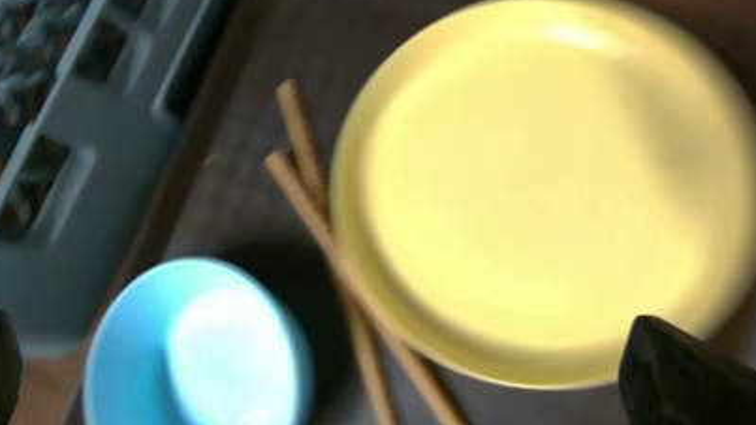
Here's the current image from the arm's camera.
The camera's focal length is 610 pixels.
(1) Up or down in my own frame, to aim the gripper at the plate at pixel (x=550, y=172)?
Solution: down
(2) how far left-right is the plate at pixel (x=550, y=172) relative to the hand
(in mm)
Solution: 115 millimeters to the right
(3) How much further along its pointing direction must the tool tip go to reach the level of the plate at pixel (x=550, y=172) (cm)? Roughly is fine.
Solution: ~19 centimeters
